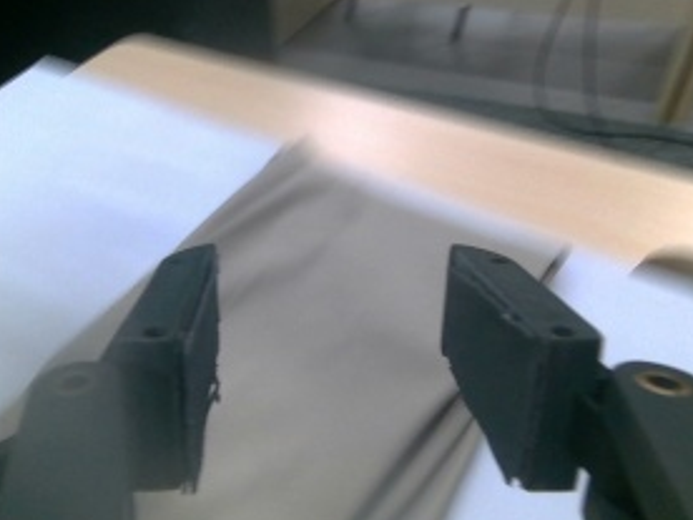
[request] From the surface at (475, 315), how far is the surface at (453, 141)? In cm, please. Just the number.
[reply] 31.2
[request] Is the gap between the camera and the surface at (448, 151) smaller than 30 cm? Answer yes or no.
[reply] no
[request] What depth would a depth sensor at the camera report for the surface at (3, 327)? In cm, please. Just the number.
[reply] 27.4
